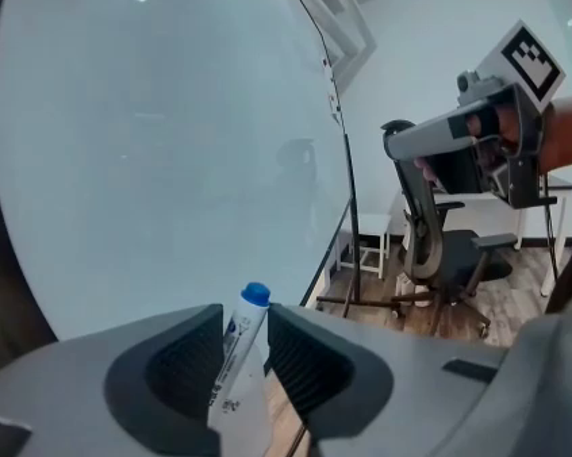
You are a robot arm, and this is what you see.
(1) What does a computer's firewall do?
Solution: Filters network traffic
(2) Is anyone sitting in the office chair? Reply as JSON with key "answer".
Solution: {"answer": "no"}
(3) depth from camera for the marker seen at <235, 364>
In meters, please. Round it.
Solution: 0.11 metres
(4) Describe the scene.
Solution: A gripper holds a white marker with a blue cap in front of a large, blank whiteboard. On the right, a hand holds another device with a black-and-white square tag on it. Behind it are an office chair, a white stool and a wooden-looking floor.
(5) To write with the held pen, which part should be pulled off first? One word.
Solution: Cap
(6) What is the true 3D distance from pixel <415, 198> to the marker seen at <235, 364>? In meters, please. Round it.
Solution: 1.23 metres
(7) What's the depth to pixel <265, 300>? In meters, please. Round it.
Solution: 0.11 metres
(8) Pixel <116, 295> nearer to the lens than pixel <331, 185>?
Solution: yes
